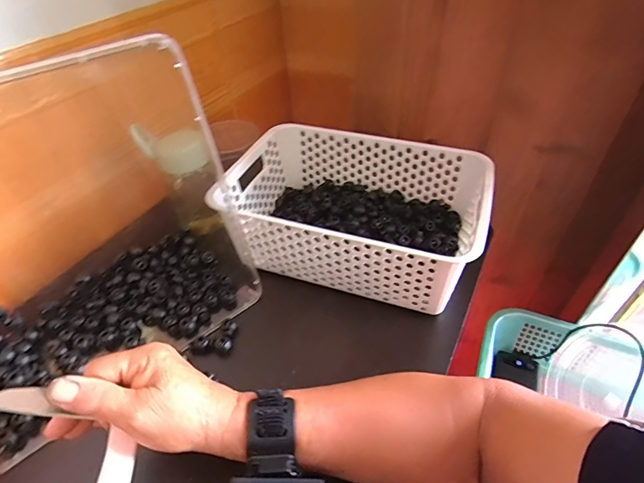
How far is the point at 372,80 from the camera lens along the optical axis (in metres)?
0.587

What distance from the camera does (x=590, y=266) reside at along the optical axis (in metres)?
0.754

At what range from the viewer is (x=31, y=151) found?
1.530 feet

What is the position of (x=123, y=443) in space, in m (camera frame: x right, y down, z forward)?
(-0.142, 0.145, 0.283)

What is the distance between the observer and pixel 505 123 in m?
0.579

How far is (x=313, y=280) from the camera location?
48.6cm

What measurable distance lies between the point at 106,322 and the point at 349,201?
1.109 ft

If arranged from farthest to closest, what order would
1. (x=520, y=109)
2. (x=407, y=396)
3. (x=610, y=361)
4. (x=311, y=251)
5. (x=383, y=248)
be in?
1. (x=610, y=361)
2. (x=520, y=109)
3. (x=311, y=251)
4. (x=383, y=248)
5. (x=407, y=396)

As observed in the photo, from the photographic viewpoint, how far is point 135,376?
287 mm

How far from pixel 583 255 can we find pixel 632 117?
0.344 meters

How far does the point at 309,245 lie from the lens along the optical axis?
43.2 centimetres

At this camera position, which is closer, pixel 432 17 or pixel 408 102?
pixel 432 17

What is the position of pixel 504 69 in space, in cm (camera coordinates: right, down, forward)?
(24.5, -23.1, 51.2)

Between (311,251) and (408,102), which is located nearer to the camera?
(311,251)

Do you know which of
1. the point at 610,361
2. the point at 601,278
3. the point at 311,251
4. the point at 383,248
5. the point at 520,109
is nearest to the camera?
the point at 383,248

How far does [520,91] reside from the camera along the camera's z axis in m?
0.516

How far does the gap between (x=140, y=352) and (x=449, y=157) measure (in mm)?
423

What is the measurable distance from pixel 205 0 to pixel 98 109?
0.891ft

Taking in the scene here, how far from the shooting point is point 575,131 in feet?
1.715

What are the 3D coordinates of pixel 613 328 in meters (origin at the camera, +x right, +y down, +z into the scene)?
(0.464, 0.139, 0.598)

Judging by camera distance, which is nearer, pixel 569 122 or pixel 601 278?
pixel 569 122

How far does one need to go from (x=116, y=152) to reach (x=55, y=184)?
3.38 inches

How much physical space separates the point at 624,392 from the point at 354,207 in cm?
56.4
